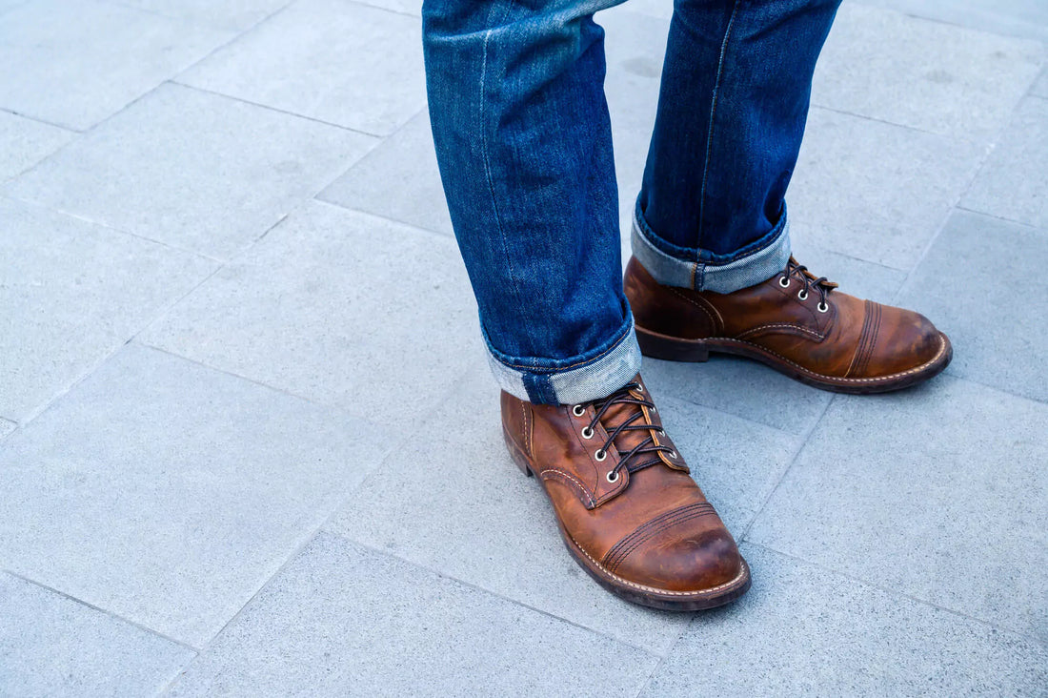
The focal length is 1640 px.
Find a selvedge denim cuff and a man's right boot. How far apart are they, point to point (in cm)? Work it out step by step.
Selvedge denim cuff: at (713, 272), depth: about 143.9 cm
Man's right boot: at (626, 500), depth: about 130.6 cm
Offset in the image plane: about 20.5 cm
Depth offset = 143.9 - 130.6 = 13.3 cm
Distance = sqrt(offset in the image plane^2 + depth offset^2) = sqrt(20.5^2 + 13.3^2) = 24.4 cm
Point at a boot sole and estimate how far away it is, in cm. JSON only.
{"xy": [787, 366], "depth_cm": 148.2}
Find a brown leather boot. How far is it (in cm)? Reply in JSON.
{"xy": [790, 330], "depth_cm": 146.1}
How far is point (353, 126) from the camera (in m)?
1.898
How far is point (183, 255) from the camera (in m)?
1.671
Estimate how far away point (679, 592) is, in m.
1.259
